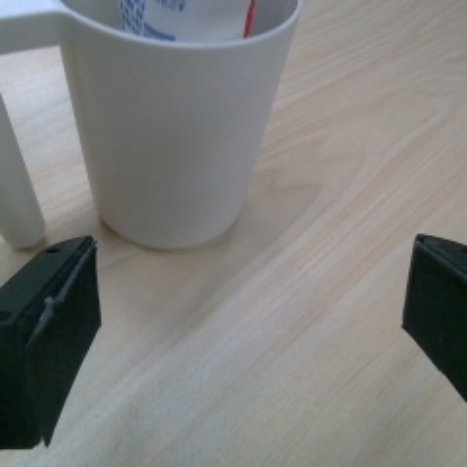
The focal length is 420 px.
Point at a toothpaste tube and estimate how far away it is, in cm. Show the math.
Pixel: (168, 20)
Edge pixels: (123, 21), (251, 21)
Size in the image = 251 − 123 = 128 px
Real size ≈ 3.9 cm
Distance from the camera = focal length × real size / size in the image = 420 × 3.9 / 128 = 12.8 cm
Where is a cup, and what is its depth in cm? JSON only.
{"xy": [174, 98], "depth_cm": 11.6}
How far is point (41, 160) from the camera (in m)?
0.208
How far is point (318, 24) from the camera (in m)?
0.316
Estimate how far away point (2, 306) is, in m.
0.066
